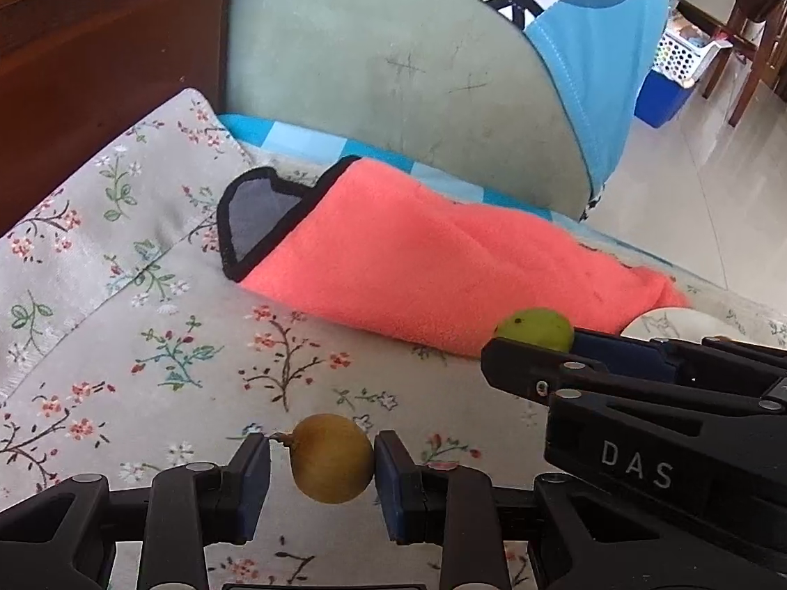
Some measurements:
Prompt: How far should the jaws open to grab the small round yellow-brown fruit @ (331, 452)?
(a) 2.4 cm (b) 1.3 cm (c) 4.2 cm
Response: a

Prompt: The white plate @ (682, 323) or the floral cloth @ (168, 364): which one is farther away from the camera?
(a) the white plate (b) the floral cloth
Response: a

Prompt: How far back from the lens is the small round yellow-brown fruit @ (331, 452)?
(a) 14.0 cm (b) 8.5 cm
Response: a

Prompt: I want to know how far the pink towel @ (369, 251) is from the small round yellow-brown fruit @ (331, 452).
(a) 14.1 cm (b) 6.6 cm
Response: a

Prompt: Tell me the distance between the camera and the pink towel @ (369, 251).
(a) 53.9 cm (b) 111.6 cm (c) 26.1 cm
Response: c

